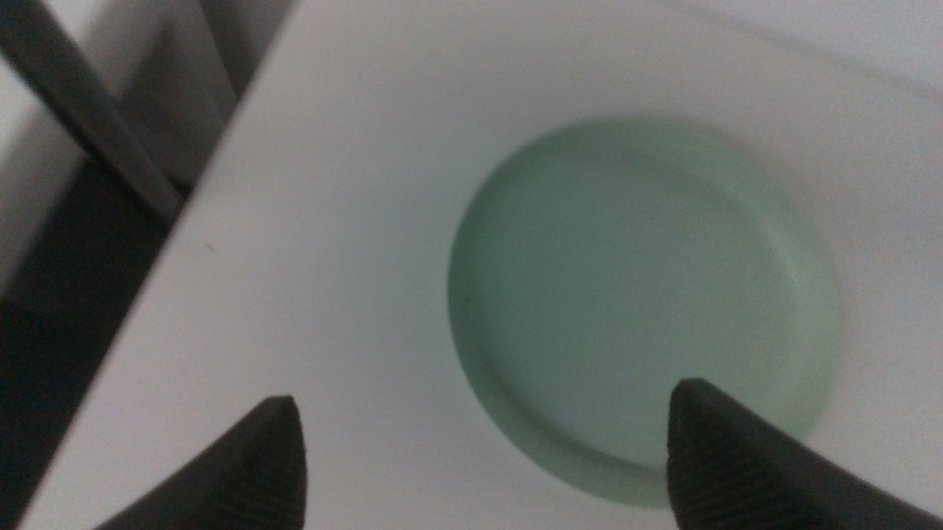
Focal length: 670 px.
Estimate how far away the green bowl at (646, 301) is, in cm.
34.1
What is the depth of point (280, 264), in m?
0.314
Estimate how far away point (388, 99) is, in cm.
35.0
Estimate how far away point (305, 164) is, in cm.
33.3
